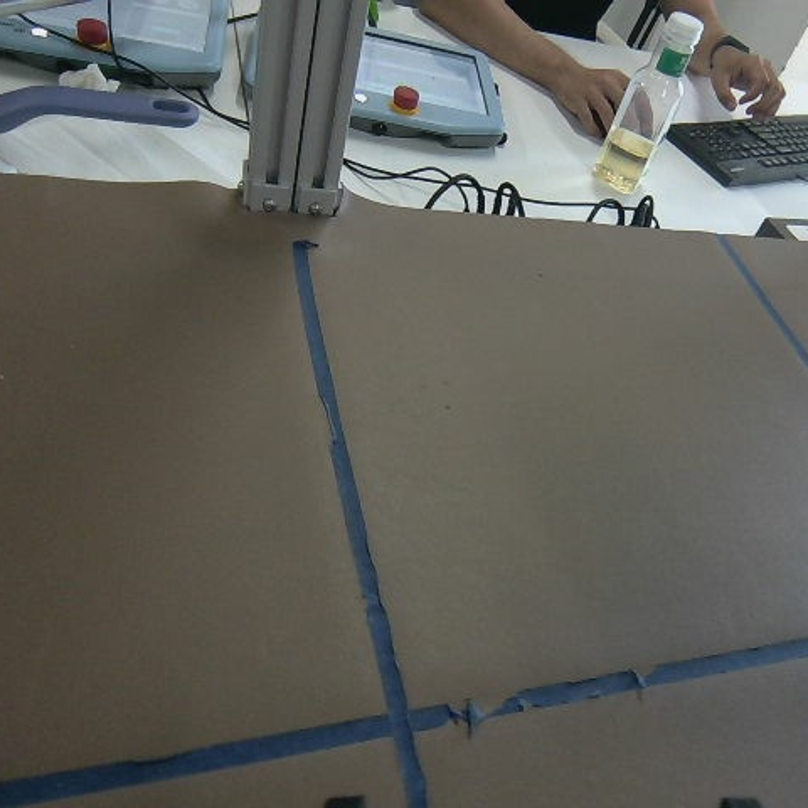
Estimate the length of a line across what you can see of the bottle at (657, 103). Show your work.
Actual size ≈ 5.9 cm
Endpoints: (627, 89), (674, 112)
Size in the image = √((674 - 627)² + (112 - 89)²) = 52 px
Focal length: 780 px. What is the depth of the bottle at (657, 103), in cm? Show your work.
Depth = focal length × actual size / size in the image = 780 × 5.9 / 52 = 88.5 cm
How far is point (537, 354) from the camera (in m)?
0.549
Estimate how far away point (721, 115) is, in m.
1.171
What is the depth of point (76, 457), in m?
0.394
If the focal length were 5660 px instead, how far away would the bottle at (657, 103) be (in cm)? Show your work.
Depth = focal length × actual size / size in the image = 5660 × 5.9 / 52 = 642.2 cm
